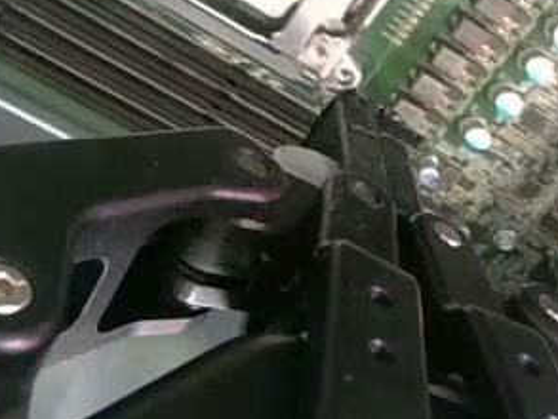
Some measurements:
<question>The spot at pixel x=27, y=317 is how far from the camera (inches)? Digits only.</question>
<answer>3</answer>
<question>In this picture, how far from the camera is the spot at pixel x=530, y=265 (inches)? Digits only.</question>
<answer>11</answer>
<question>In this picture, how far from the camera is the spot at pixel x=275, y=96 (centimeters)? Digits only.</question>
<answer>24</answer>
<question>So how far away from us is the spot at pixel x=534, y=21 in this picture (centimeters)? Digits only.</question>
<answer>22</answer>
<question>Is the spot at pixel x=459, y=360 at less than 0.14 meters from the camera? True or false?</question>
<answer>True</answer>
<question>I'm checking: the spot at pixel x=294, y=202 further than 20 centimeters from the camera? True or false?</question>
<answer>False</answer>
